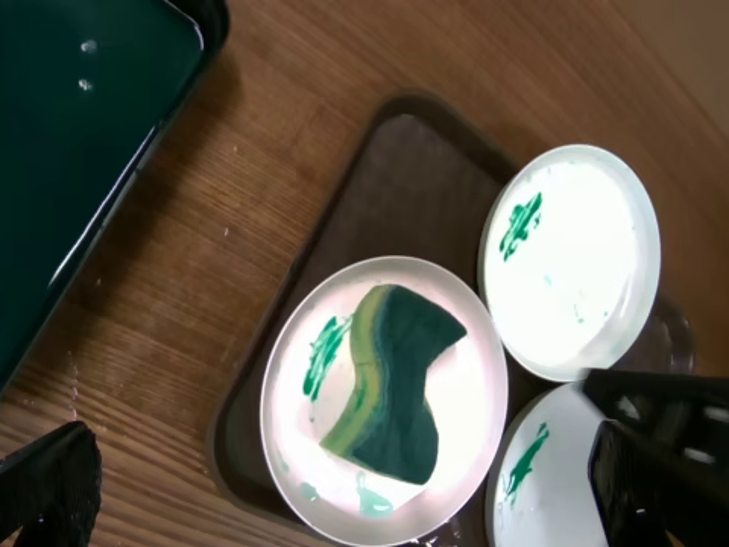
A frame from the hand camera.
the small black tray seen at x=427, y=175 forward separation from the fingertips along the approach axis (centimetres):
28.4
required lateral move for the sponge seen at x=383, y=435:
right
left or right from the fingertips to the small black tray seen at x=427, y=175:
right
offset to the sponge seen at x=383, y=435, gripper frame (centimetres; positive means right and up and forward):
[2.3, -14.1, 14.9]
